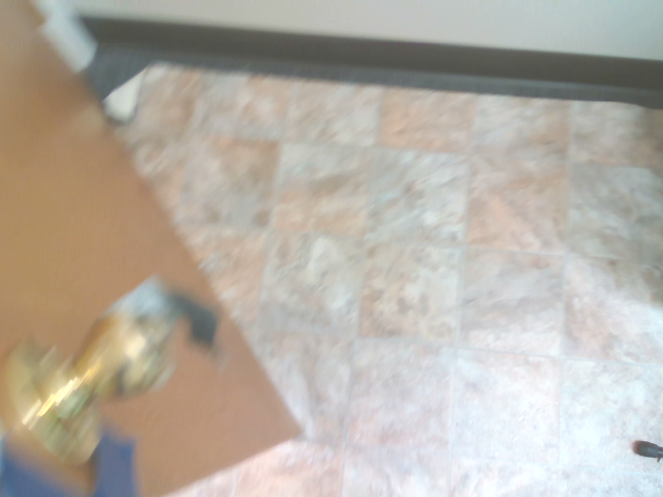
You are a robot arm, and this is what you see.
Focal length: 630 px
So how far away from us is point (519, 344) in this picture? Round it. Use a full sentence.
In this image, the depth of point (519, 344) is roughly 1.3 m.
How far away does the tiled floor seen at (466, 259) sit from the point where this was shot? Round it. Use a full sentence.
Relative to the camera, the tiled floor seen at (466, 259) sits at a depth of 1.3 m.
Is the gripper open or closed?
Can't tell from this view
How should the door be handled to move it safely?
Grip it by the knob and swing it slowly along its arc without forcing it.
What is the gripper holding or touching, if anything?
It isn't clear from this blurry view whether the gripper is holding or touching anything.
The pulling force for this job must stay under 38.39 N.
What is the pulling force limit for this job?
38.39 N
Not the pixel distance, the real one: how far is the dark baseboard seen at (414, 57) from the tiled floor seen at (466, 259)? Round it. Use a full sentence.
The 3D distance between the dark baseboard seen at (414, 57) and the tiled floor seen at (466, 259) comes to 0.5 m.
